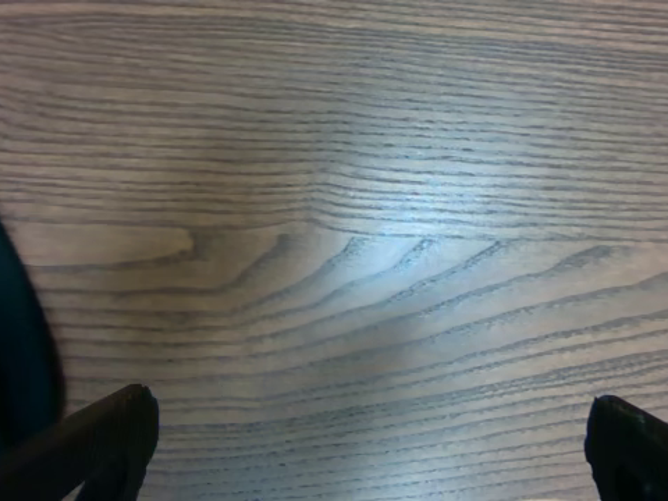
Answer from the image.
Q: From this vantage point, how far off is the point at (607, 156)? Round it.
A: Roughly 20 cm.
Q: Camera-to-point at (298, 436) range? Round it.
A: Roughly 20 cm.
Q: I want to know how far the point at (553, 297) is from the camera. Round it.
A: Roughly 20 cm.
Q: Tell me how far into the scene the point at (553, 210) sits, measured from the camera. Round it.
A: Roughly 20 cm.
